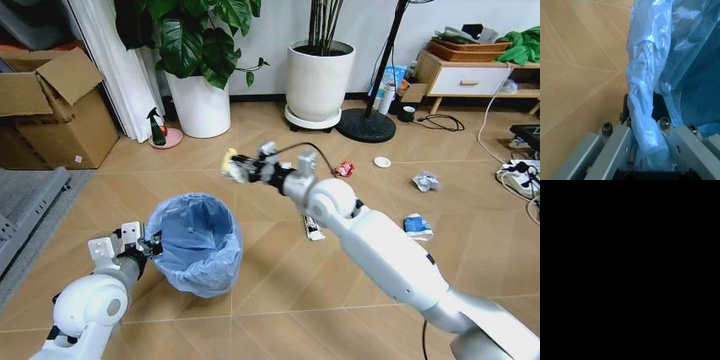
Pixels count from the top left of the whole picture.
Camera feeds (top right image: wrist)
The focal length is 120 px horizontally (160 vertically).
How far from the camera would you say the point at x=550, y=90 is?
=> The point at x=550, y=90 is at a depth of 19.4in.
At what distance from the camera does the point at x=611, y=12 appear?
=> The z-distance from the camera to the point at x=611, y=12 is 29.3in.
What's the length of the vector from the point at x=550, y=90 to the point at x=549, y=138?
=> The distance of the point at x=550, y=90 from the point at x=549, y=138 is about 5.9in.
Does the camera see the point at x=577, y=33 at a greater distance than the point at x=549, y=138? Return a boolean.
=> true
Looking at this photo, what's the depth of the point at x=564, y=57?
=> In this image, the depth of the point at x=564, y=57 is roughly 22.3in.
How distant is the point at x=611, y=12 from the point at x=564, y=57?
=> Between the point at x=564, y=57 and the point at x=611, y=12, the distance is 14.0in.
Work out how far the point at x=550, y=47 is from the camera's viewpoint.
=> Along the camera's viewing axis, the point at x=550, y=47 is 22.9in out.
